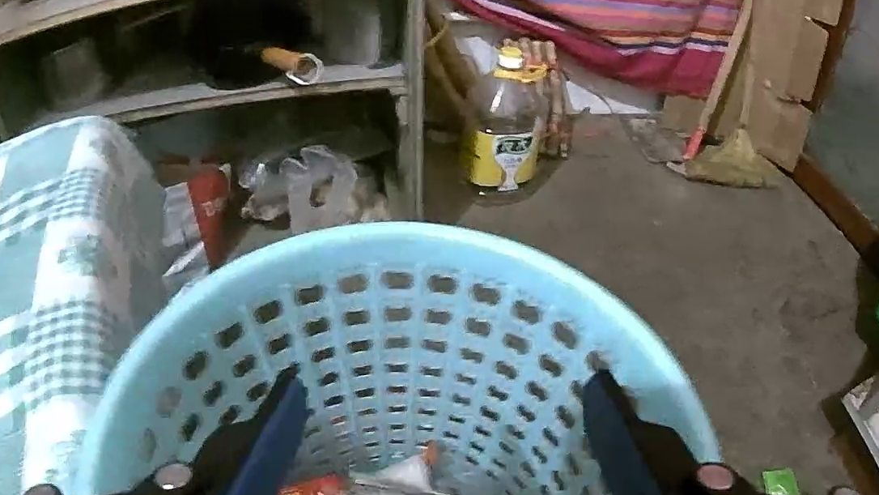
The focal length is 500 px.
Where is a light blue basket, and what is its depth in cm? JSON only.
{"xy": [464, 339], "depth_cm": 27.6}
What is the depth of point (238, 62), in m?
0.668
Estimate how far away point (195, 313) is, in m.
0.200
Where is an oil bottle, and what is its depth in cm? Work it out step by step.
Position in the image: (510, 105)
Edges: (498, 199), (514, 44)
Apparent size = √((514 - 498)² + (199 - 44)²) = 156 px
Actual size ≈ 32.6 cm
Depth = focal length × actual size / apparent size = 500 × 32.6 / 156 = 104.5 cm
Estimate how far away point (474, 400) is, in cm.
30.4
